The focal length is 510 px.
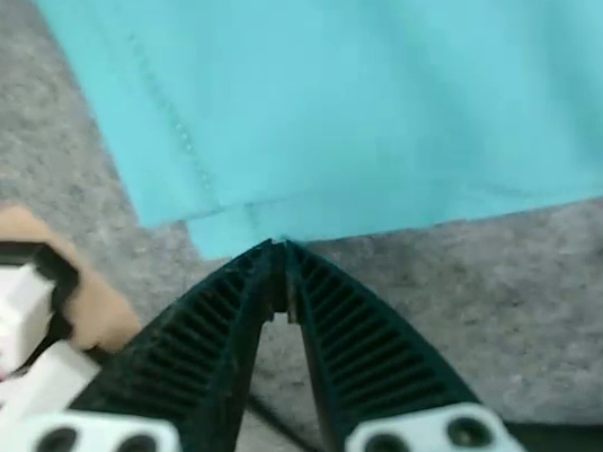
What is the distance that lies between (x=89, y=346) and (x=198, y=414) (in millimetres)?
110

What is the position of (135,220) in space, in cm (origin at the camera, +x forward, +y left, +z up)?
(13.3, 4.3, 0.1)

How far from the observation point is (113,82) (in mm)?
111

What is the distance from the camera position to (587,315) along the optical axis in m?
0.125

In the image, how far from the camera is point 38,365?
0.510 feet

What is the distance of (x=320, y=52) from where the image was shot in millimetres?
99

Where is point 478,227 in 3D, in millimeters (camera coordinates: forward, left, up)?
(115, -40, 0)

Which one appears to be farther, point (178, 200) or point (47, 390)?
point (47, 390)

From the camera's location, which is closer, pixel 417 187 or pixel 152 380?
pixel 152 380

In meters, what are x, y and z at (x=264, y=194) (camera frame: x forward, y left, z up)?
(0.121, 0.009, 0.007)

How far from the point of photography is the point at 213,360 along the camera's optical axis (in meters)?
0.095

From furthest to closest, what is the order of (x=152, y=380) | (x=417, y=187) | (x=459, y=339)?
(x=459, y=339) > (x=417, y=187) > (x=152, y=380)

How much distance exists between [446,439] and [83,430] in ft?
0.172

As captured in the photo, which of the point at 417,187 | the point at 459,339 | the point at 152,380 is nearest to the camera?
the point at 152,380

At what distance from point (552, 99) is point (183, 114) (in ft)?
0.247

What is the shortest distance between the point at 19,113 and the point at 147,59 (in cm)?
3.8

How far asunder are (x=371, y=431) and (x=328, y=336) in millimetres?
25

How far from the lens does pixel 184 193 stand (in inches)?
4.91

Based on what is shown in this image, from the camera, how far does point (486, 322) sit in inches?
5.20

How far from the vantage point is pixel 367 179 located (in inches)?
4.47

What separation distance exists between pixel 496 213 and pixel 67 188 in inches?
4.12

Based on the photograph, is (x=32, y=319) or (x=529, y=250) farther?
(x=32, y=319)

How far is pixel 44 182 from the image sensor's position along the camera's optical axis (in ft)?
0.431
